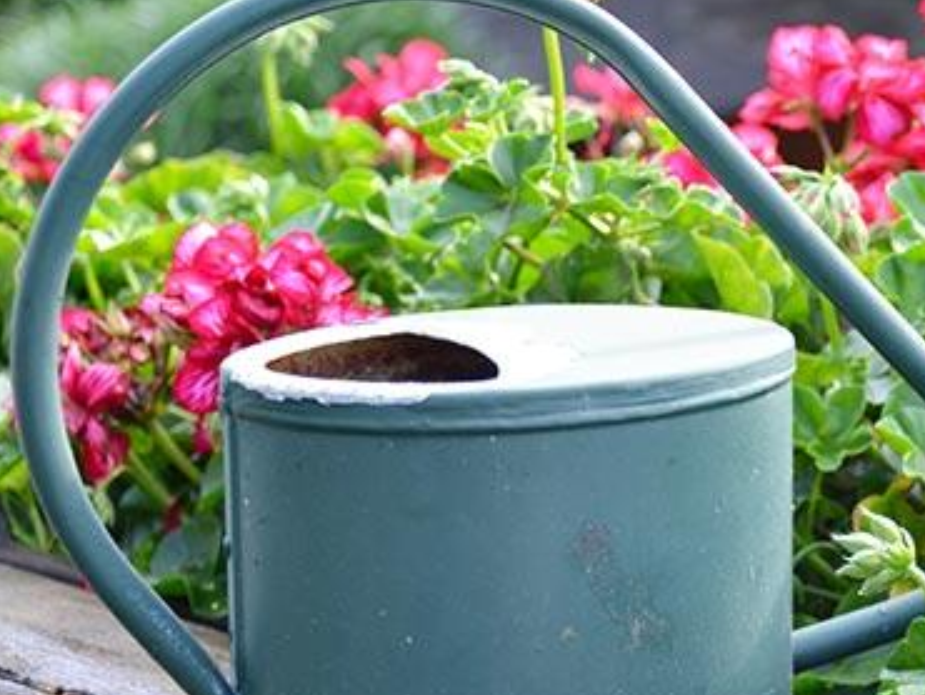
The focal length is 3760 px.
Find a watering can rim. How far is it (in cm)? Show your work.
Pixel: (531, 363)
Opposite edges: (221, 378), (796, 348)
Apparent span = √((796 − 221)² + (378 − 348)²) = 576 px
Actual span ≈ 17.3 cm
Depth = focal length × actual span / apparent span = 3760 × 17.3 / 576 = 112.9 cm
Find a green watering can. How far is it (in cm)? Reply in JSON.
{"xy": [523, 498], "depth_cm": 109.1}
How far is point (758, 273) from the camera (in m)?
1.424
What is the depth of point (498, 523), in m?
1.091
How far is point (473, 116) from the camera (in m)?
1.448
